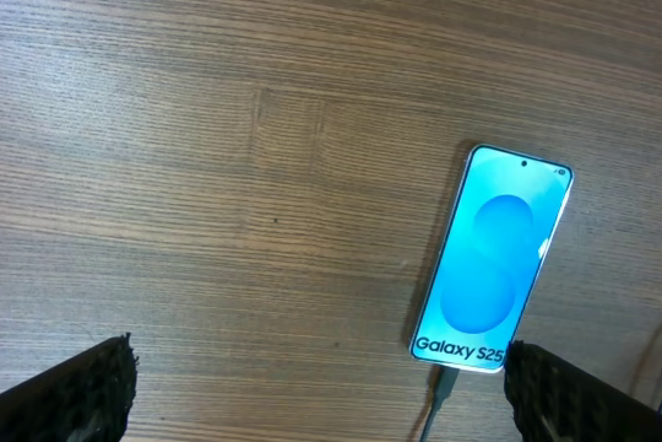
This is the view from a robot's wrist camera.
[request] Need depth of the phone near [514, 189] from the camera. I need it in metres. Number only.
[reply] 0.244
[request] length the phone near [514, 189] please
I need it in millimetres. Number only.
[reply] 144
